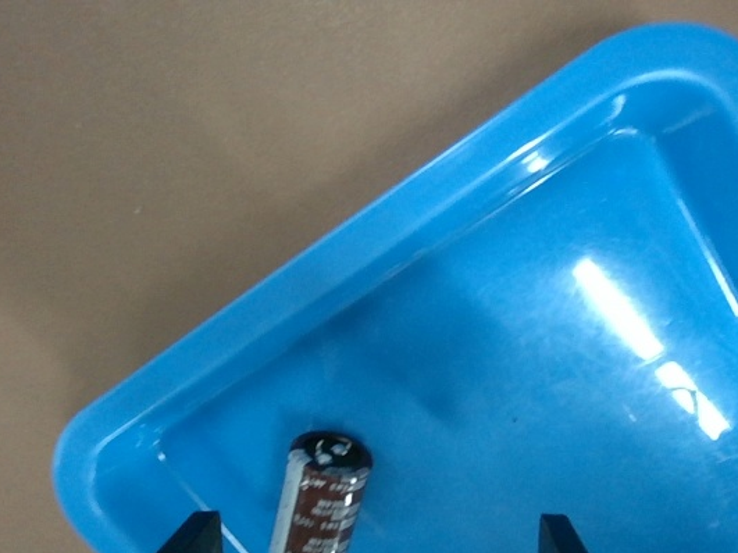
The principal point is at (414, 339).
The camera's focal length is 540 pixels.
- In the camera frame (x right, y down, z forward), what are the coordinates of the dark brown cylindrical electrolytic capacitor if the origin is placed at the point where the gripper's fingertips meet? Use m.
= -0.019, -0.019, 0.022
